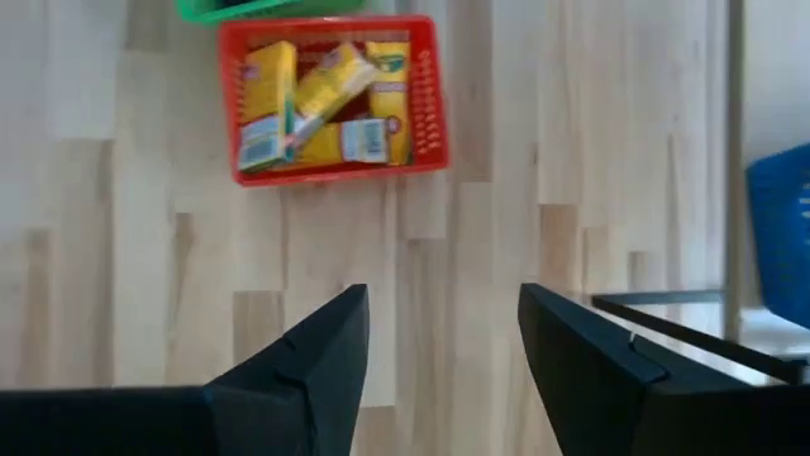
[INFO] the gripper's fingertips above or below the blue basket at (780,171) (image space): Below
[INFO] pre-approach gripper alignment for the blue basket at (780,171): 0.190 m to the right and 0.006 m up
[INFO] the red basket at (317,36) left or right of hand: Left
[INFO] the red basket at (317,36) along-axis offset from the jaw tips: 0.229 m
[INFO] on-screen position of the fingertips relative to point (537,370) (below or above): Above
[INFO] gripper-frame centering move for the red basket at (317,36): 0.080 m to the left and 0.081 m up
